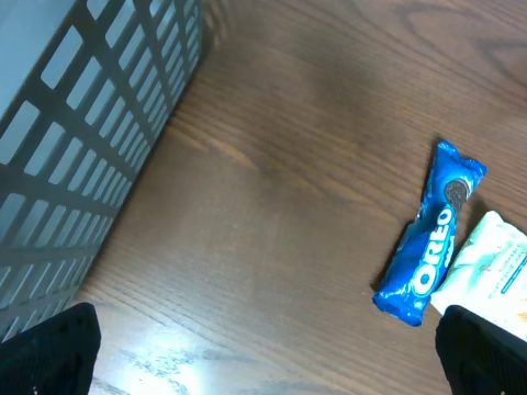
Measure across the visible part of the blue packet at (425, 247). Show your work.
True span ≈ 18.0 cm
Endpoints: (396, 316), (463, 158)
Span in the image = sqrt((463 - 396)^2 + (316 - 158)^2) = 172 px
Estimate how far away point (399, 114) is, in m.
0.407
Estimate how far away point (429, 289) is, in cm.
34.3
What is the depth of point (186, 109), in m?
0.383
